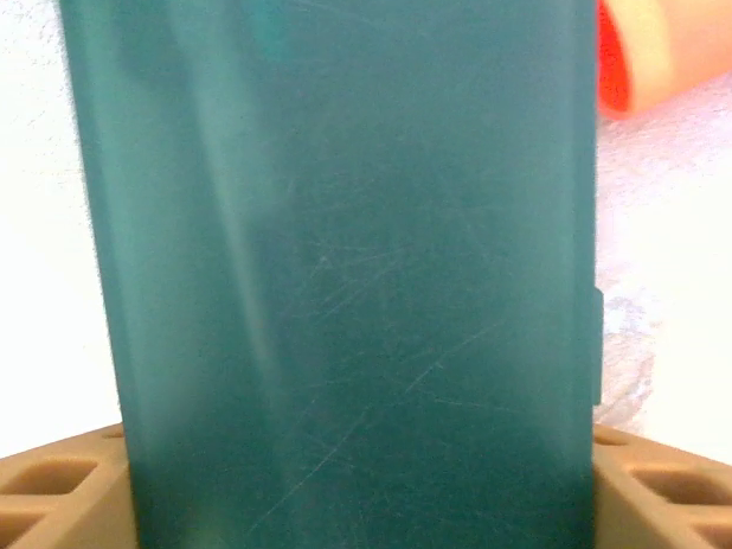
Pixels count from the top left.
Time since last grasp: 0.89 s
Operator: Find the depth of the spot at pixel (x=443, y=274). Use a full sentence.
Robot: From the viewpoint of this photo, the spot at pixel (x=443, y=274) is 6.9 cm away.
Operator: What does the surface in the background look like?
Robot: Pale, mostly white and overexposed
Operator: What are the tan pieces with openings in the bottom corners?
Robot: Probably the gripper's fingers
Operator: Given the spot at pixel (x=52, y=361) and the green case located at (x=345, y=285), return the one closer to the camera. Use a full sentence.
Robot: Looking at the spot at pixel (x=52, y=361) and the green case located at (x=345, y=285), what sits nearer the lens is the green case located at (x=345, y=285).
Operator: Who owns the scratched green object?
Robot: Can't tell from the photo
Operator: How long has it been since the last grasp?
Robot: 0.89 s
